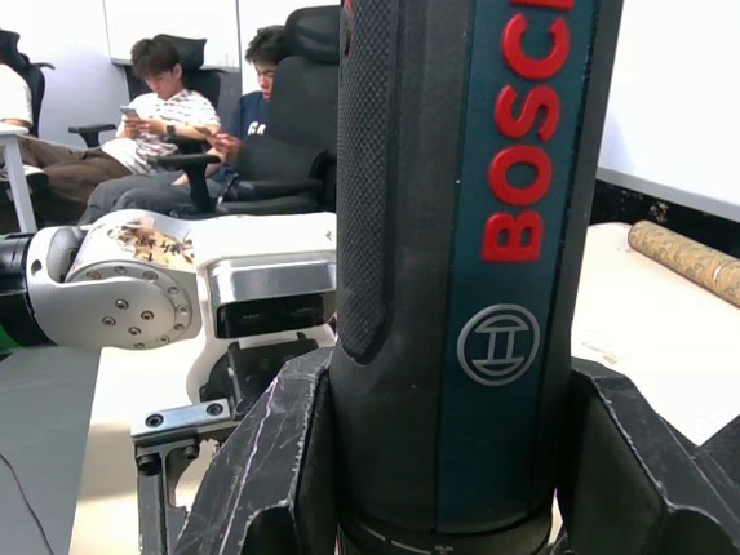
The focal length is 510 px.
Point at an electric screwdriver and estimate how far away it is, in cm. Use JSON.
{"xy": [473, 100], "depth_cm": 5.9}
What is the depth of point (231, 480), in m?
0.06
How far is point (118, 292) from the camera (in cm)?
22.7
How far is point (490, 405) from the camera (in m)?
0.07
